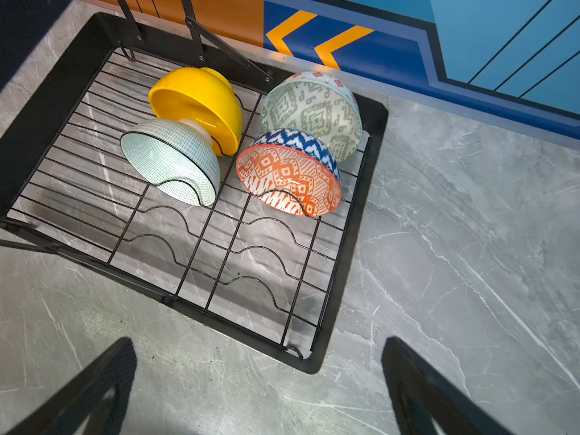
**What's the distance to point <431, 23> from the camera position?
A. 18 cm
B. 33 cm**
B. 33 cm

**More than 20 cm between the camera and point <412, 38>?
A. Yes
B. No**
A. Yes

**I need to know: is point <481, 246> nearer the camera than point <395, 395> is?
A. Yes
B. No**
B. No

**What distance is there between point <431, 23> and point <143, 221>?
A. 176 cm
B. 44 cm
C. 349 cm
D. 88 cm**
B. 44 cm

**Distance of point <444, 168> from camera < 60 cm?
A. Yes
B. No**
A. Yes

